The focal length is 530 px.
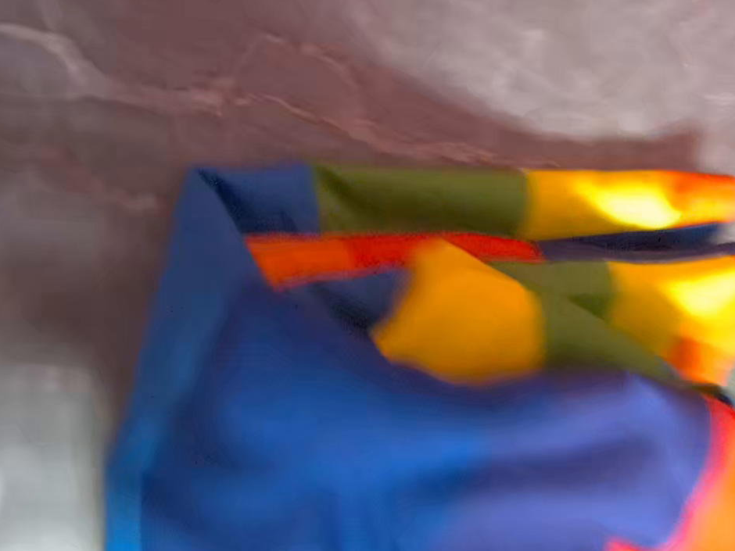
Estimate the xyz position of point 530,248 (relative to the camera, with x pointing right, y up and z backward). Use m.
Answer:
(0.051, 0.008, -0.160)

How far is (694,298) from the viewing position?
17.9 cm

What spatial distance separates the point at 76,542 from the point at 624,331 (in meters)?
0.164

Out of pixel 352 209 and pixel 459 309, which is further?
pixel 352 209

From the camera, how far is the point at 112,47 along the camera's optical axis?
0.123 meters

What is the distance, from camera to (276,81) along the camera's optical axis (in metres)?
0.138

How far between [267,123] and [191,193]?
0.95 inches

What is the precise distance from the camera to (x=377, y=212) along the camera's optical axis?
14.7cm

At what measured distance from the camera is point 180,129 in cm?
13.0

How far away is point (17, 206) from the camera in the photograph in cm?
11.9

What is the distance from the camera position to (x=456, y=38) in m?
0.158

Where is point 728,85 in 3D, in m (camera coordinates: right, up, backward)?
(0.171, 0.086, -0.228)

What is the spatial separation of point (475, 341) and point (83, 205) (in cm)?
8.5

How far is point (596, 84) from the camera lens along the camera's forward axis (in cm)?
18.7

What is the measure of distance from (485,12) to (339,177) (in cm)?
6.8

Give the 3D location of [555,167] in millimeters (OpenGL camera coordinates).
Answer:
(68, 36, -183)

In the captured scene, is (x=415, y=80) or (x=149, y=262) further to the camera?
(x=415, y=80)

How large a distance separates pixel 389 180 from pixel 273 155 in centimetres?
2.9

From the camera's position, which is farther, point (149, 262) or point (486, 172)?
point (486, 172)

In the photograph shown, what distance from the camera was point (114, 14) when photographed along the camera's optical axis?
12.3 centimetres
